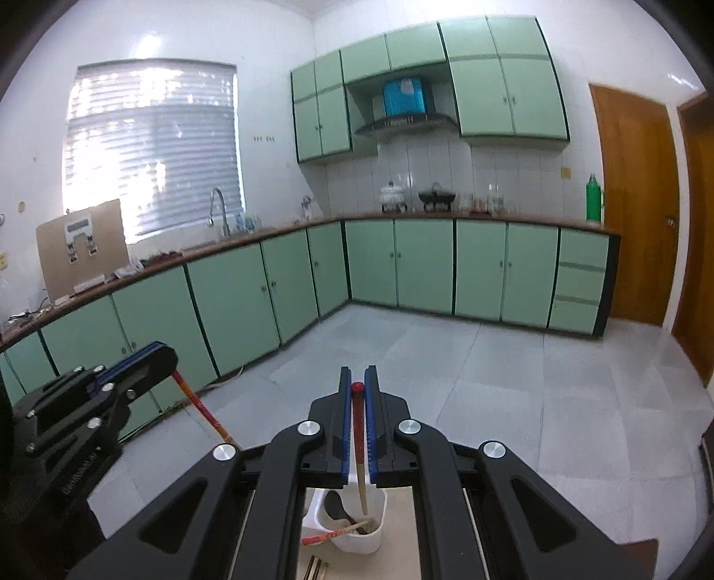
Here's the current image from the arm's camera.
How far into the scene is pixel [558, 472], counting from the camera, in feet? Reply in plain English.
Close to 2 feet.
If you stretched a string from pixel [190, 220] straight to pixel [375, 417], how long would it be, in feet? Reply in plain English.
The distance is about 7 feet.
Camera-to-pixel [407, 362] range, in feet? Reply in plain English.
Roughly 5 feet.
Work out how much farther pixel [529, 311] lies from the camera than pixel [375, 417] does. Measure in feet. Reply in plain English.
Around 5 feet, I think.
Is it the case that pixel [256, 200] lies farther from the camera than pixel [190, 220]? Reply YES or NO.
YES
